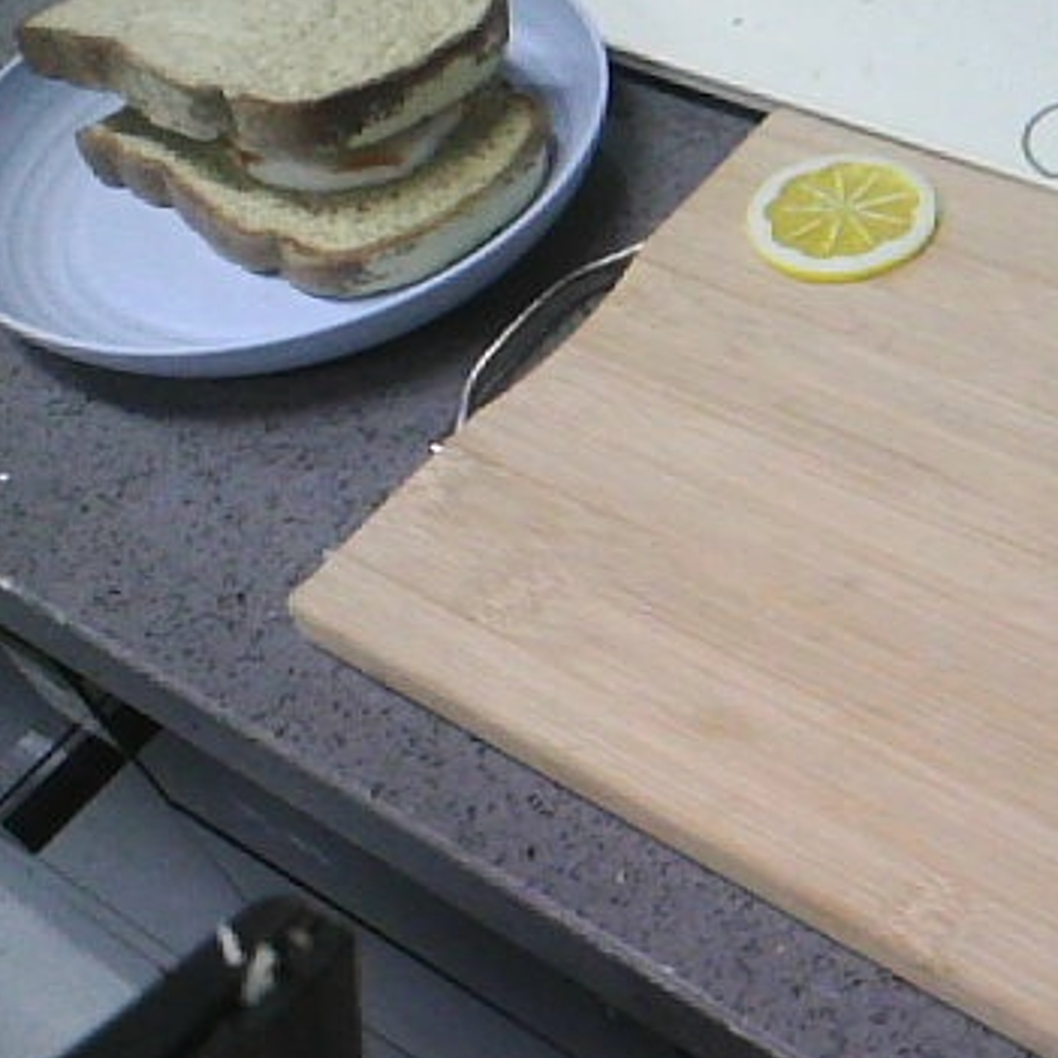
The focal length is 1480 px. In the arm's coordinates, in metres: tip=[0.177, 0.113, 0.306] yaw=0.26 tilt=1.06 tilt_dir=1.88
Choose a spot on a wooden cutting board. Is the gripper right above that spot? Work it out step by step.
Wooden cutting board: at (932, 592)
Spot straight below the gripper: below the image
Error right in the image ~ 0.028 m
Error up in the image ~ 0.185 m
Image right, in the arm's axes = (cos(yaw), sin(yaw)) = (cos(0.26), sin(0.26)) = (0.966, 0.257)
Image up, in the arm's axes = (-sin(yaw), cos(yaw)) = (-0.257, 0.966)
Move = error right * image right + error up * image up = 0.028 * (0.966, 0.257) + 0.185 * (-0.257, 0.966) = (-0.020, 0.186) m
New position = tip + move = (0.177, 0.113) + (-0.020, 0.186) = (0.157, 0.299) m
Length of the move = sqrt((-0.020)**2 + 0.186**2) = 0.187 m
Lined up (within 0.02 m)? 0.187 >= 0.02, so no
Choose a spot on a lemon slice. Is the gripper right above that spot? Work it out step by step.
Lemon slice: at (839, 215)
Spot straight below the gripper: below the image
Error right in the image ~ 0.011 m
Error up in the image ~ 0.328 m
Image right, in the arm's axes = (cos(yaw), sin(yaw)) = (cos(0.26), sin(0.26)) = (0.966, 0.257)
Image up, in the arm's axes = (-sin(yaw), cos(yaw)) = (-0.257, 0.966)
Move = error right * image right + error up * image up = 0.011 * (0.966, 0.257) + 0.328 * (-0.257, 0.966) = (-0.074, 0.320) m
New position = tip + move = (0.177, 0.113) + (-0.074, 0.320) = (0.103, 0.433) m
Length of the move = sqrt((-0.074)**2 + 0.320**2) = 0.328 m
Lined up (within 0.02 m)? 0.328 >= 0.02, so no
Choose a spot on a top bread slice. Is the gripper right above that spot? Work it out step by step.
Top bread slice: at (302, 34)
Spot straight below the gripper: below the image
Error right in the image ~ -0.152 m
Error up in the image ~ 0.383 m
Image right, in the arm's axes = (cos(yaw), sin(yaw)) = (cos(0.26), sin(0.26)) = (0.966, 0.257)
Image up, in the arm's axes = (-sin(yaw), cos(yaw)) = (-0.257, 0.966)
Move = error right * image right + error up * image up = -0.152 * (0.966, 0.257) + 0.383 * (-0.257, 0.966) = (-0.245, 0.331) m
New position = tip + move = (0.177, 0.113) + (-0.245, 0.331) = (-0.068, 0.444) m
Length of the move = sqrt((-0.245)**2 + 0.331**2) = 0.412 m
Lined up (within 0.02 m)? 0.412 >= 0.02, so no
